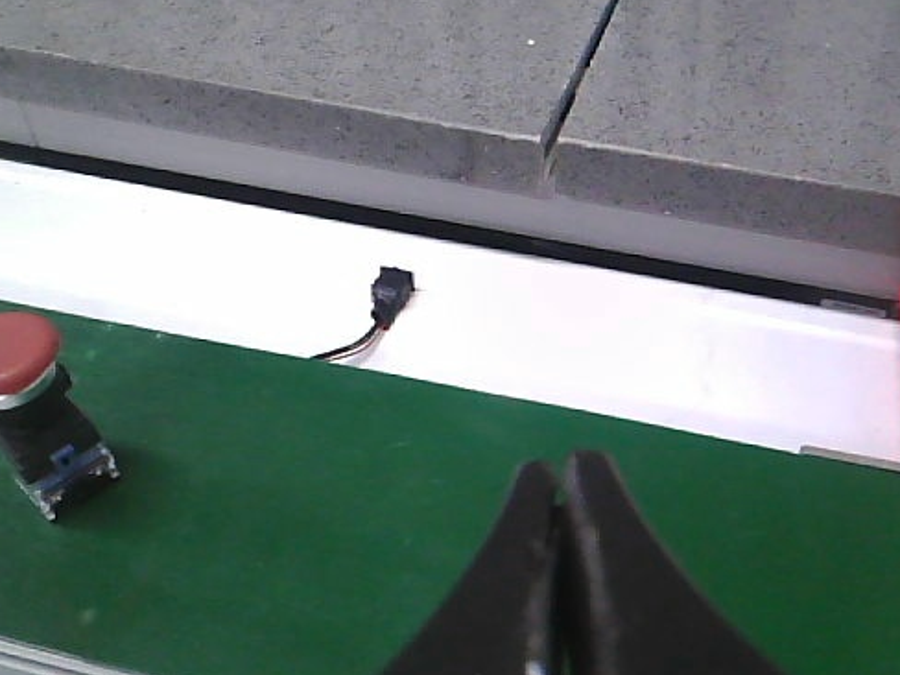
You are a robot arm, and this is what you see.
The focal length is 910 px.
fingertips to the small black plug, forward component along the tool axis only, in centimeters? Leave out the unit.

40.2

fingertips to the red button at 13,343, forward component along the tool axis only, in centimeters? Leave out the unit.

18.6

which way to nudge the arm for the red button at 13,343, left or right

left

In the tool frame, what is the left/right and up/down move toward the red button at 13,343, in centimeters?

left by 18.9, then down by 5.9

